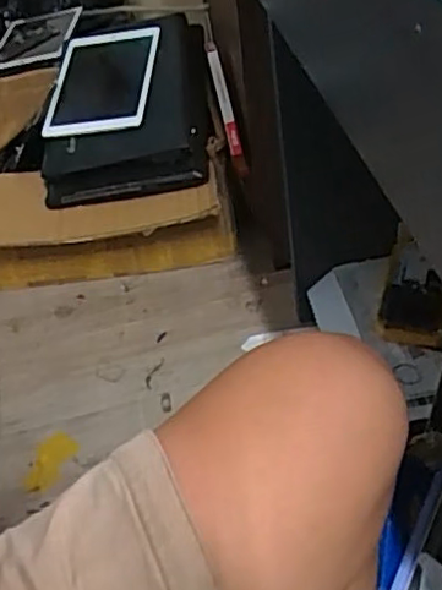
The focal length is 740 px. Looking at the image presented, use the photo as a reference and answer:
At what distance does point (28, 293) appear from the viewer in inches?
49.44

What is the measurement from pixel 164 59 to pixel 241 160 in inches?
11.44

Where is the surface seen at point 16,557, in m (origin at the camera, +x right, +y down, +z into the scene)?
(-0.099, 0.127, 0.382)

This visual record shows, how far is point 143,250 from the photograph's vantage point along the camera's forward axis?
1.23m

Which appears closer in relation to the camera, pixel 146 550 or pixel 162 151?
pixel 146 550

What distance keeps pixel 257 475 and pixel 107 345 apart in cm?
79.6

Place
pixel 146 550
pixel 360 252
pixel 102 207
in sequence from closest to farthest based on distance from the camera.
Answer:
pixel 146 550
pixel 360 252
pixel 102 207

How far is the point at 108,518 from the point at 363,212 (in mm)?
646

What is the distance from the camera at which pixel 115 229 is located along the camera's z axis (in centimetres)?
113.1

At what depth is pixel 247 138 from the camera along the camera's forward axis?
1055 millimetres

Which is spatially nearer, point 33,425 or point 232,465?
point 232,465

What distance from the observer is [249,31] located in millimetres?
861

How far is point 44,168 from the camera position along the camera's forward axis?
3.834 ft

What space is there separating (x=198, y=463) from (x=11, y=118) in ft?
3.57

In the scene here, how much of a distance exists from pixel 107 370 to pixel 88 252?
0.21m

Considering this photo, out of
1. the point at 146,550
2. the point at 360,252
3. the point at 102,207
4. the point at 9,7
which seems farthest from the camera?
the point at 9,7

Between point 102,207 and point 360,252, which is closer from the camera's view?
point 360,252

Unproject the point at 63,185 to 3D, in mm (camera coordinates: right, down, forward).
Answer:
(-240, -168, 1144)

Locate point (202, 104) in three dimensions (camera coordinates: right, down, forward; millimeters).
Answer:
(-29, -297, 1141)

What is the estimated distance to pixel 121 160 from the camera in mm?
1123

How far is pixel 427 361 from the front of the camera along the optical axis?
93.0cm

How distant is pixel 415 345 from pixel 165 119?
20.37 inches

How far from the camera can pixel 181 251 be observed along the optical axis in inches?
48.57
